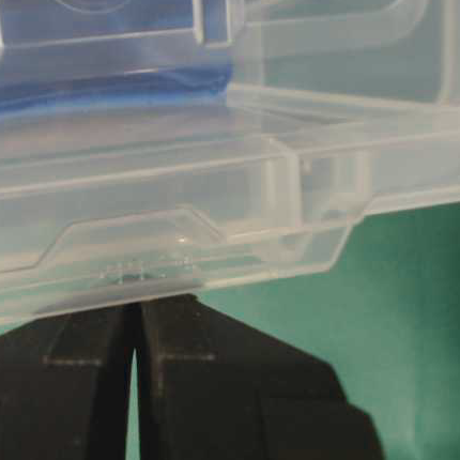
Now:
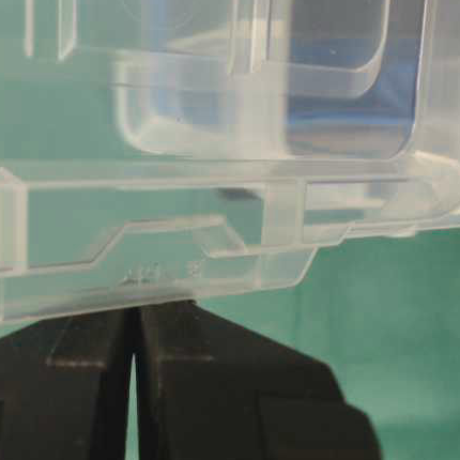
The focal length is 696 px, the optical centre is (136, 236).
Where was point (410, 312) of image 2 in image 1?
[275, 325]
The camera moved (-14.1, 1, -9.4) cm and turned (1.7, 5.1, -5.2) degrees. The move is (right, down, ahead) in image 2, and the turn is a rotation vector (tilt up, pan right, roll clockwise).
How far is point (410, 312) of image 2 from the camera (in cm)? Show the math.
In image 1: (275, 325)
Lens distortion: small
Without the rotation = (275, 325) rotated by (-1.7, -5.1, 5.2) degrees = (203, 354)
Disparity in x = 203 - 410 = -207 px
Pixels from centre = 203 - 136 = 67 px
Depth = (focal length · move right - pixels from centre · move ahead) / disparity = (696 · (-14.1) - 67 · (-9.4)) / (-207) = (-9813.6 - (-629.8)) / (-207) = -9183.8 / (-207) = 44.4 cm
